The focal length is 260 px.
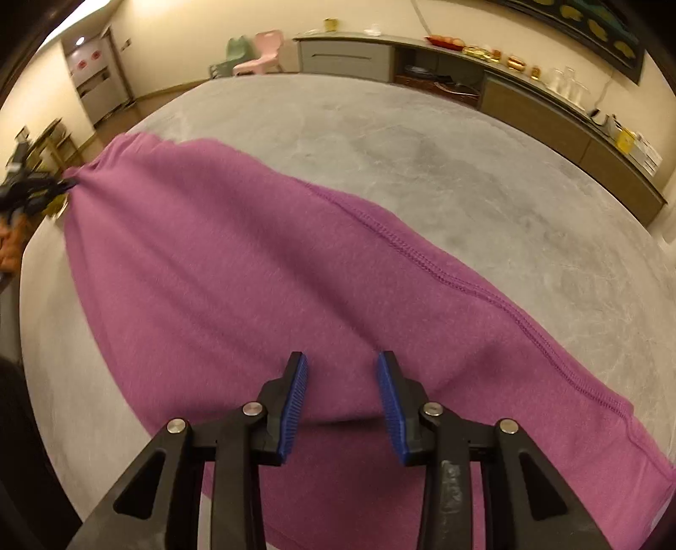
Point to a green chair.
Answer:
(230, 57)

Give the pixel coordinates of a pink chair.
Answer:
[264,53]

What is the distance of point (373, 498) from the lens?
0.307ft

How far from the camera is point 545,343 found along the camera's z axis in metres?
0.112

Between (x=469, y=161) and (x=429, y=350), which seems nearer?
(x=429, y=350)

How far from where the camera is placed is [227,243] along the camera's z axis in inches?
6.18

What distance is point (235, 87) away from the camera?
41.2 centimetres

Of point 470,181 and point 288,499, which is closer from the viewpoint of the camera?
point 288,499

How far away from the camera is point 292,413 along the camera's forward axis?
2.99 inches

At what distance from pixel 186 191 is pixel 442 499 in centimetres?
24.2

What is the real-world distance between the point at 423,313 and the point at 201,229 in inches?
6.12

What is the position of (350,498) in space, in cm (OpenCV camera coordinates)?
(0.5, 9.8, 9.4)

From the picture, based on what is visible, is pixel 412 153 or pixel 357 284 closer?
pixel 357 284

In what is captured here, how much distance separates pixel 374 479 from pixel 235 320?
0.108 meters

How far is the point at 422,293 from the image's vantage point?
0.131 m

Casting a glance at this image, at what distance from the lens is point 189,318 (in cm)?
13.4

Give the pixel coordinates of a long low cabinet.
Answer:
(528, 101)

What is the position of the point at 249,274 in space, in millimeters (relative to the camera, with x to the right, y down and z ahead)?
(-52, -9, 146)

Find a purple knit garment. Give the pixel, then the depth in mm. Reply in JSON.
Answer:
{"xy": [262, 270], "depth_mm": 147}

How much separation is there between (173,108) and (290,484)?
0.716 meters

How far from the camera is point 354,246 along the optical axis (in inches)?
5.57

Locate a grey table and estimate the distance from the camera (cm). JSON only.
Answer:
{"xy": [422, 139], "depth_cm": 25.4}
